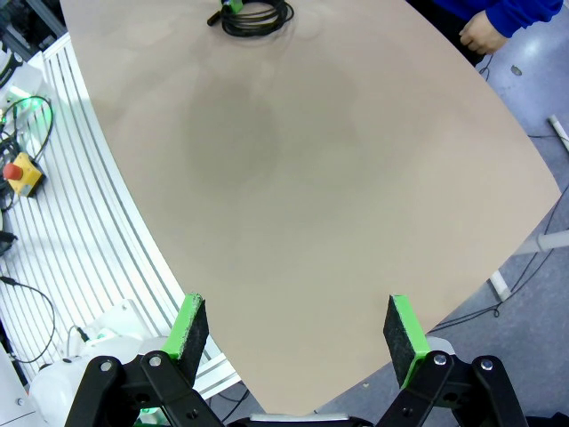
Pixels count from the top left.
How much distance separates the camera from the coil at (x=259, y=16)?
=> 49.2 centimetres
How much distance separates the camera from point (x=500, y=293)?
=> 119.3 centimetres
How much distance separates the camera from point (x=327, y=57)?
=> 47.0 centimetres
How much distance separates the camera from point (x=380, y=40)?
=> 47.3 centimetres
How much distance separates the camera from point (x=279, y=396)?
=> 38.8 centimetres
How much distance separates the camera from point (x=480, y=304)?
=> 122.3 centimetres
